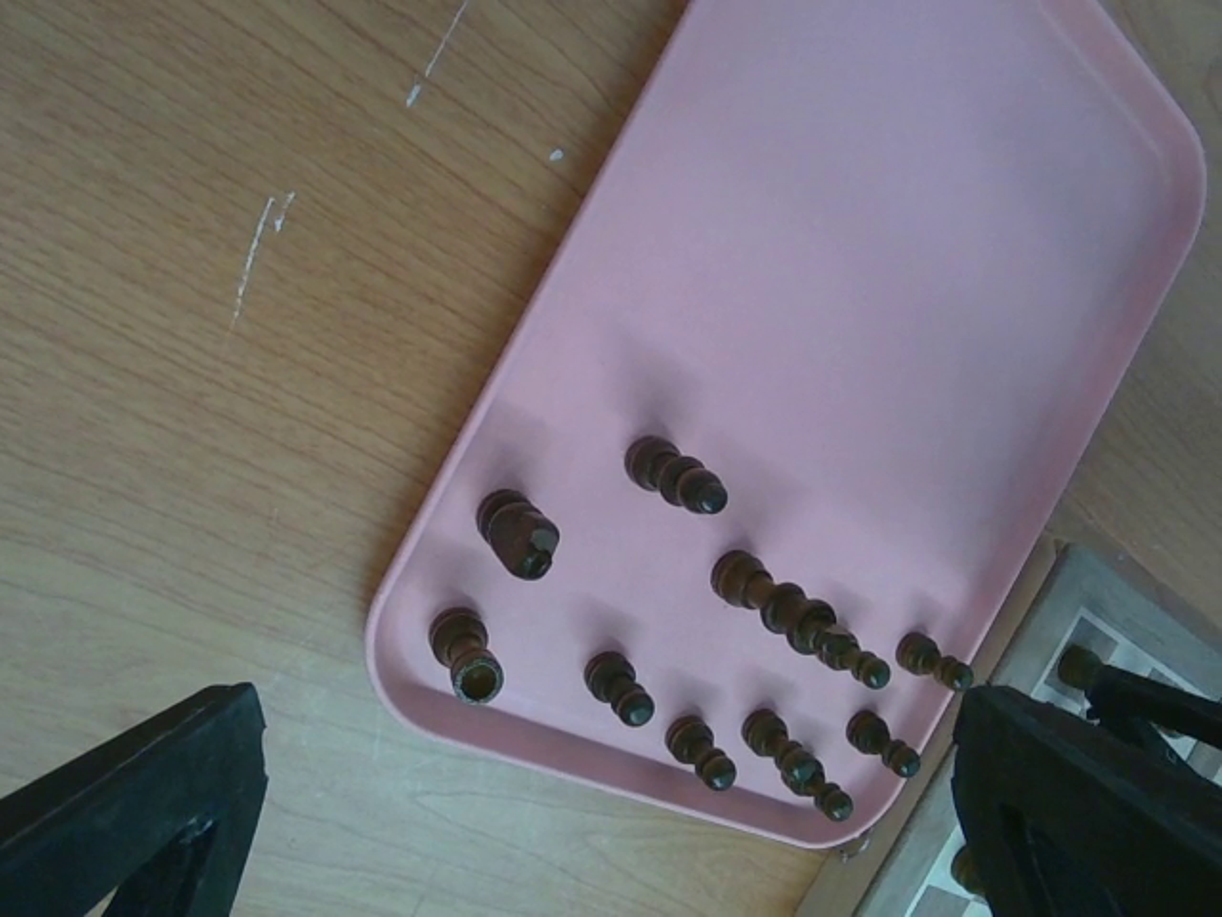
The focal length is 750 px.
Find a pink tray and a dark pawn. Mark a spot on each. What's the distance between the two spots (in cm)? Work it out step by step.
Pink tray: pixel (867, 262), depth ≈ 24.9 cm
Dark pawn: pixel (524, 539), depth ≈ 19.0 cm
Difference in the image plane ≈ 13.9 cm
Depth difference = 24.9 − 19.0 = 5.9 cm
Straight-line distance = √(difference in the image plane² + depth difference²) = √(13.9² + 5.9²) = 15.1 cm
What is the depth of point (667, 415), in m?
0.23
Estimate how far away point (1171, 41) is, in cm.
28.1
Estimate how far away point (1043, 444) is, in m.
0.29
